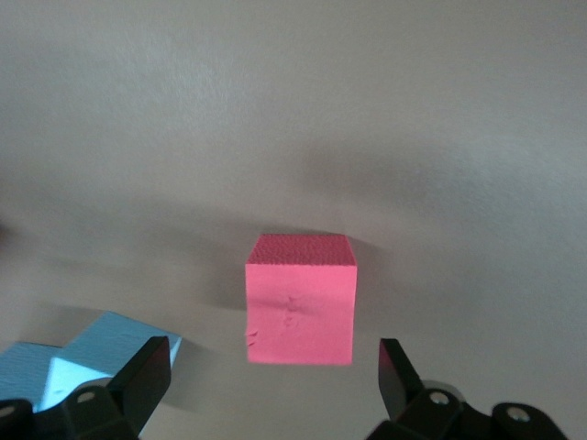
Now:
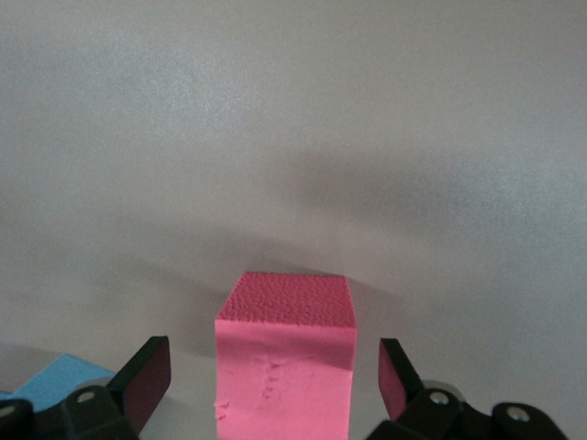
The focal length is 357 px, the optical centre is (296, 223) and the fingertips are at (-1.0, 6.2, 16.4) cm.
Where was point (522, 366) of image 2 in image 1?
[493, 304]
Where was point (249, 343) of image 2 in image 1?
[272, 282]
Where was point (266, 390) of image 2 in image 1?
[286, 319]
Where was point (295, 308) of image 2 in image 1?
[307, 255]
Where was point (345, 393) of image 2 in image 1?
[349, 320]
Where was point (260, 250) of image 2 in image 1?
[273, 218]
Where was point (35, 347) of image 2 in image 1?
[82, 306]
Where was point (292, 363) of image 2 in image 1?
[306, 297]
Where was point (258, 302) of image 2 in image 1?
[276, 252]
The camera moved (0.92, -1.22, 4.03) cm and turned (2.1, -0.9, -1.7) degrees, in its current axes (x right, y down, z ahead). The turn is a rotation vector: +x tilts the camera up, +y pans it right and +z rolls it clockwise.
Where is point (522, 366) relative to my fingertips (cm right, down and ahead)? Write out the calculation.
Same point in image 1: (493, 304)
Lens distortion: small
Corrected for the turn = (493, 304) rotated by (-2.1, 0.9, 1.7) degrees = (500, 325)
Disparity in y = 325 - 366 = -41 px
Pixels from centre = 325 - 223 = 102 px
Depth = (focal length × move down - pixels from centre × move ahead) / disparity = (357 × (-1.22) - 102 × 4.03) / (-41) = (-435.54 - 411.06) / (-41) = -846.6 / (-41) = 20.6 cm
Right of the camera ≈ 13.2 cm
Down from the camera ≈ 8.4 cm
From the fingertips = (right, down, depth) - fingertips = (13.2, 8.4, 20.6) - (-1.0, 6.2, 16.4) = (14.2, 2.2, 4.2) cm
If I closed now, would that point be between the fingertips? no
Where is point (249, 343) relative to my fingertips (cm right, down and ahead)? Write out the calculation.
Same point in image 1: (272, 282)
Lens distortion: small
Corrected for the turn = (272, 282) rotated by (-2.1, 0.9, 1.7) degrees = (276, 295)
Disparity in y = 295 - 343 = -48 px
Pixels from centre = 295 - 223 = 72 px
Depth = (focal length × move down - pixels from centre × move ahead) / disparity = (357 × (-1.22) - 72 × 4.03) / (-48) = (-435.54 - 290.16) / (-48) = -725.7 / (-48) = 15.1 cm
Right of the camera = (x - centre x) × depth / focal length = (249 - 296) × 15.1 / 357 = -2.0 cm
Down from the camera = (y - centre y) × depth / focal length = (343 - 223) × 15.1 / 357 = 5.1 cm
From the fingertips = (right, down, depth) - fingertips = (-2.0, 5.1, 15.1) - (-1.0, 6.2, 16.4) = (-1.0, -1.1, -1.3) cm
If I closed now, would that point be between the fingertips? maybe
